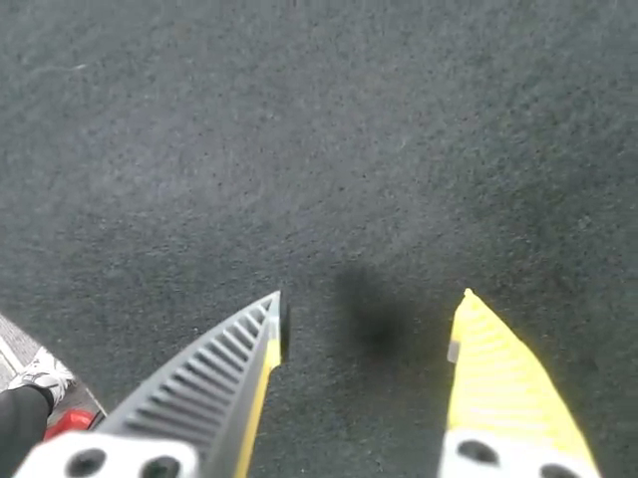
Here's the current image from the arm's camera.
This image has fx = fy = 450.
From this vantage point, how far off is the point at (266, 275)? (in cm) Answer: 16.6 cm
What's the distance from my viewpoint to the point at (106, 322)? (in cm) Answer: 17.6 cm
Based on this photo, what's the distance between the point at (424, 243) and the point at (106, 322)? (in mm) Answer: 124 mm
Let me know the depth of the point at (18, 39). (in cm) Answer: 14.8 cm
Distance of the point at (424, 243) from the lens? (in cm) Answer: 15.9 cm
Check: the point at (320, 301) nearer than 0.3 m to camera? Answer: Yes
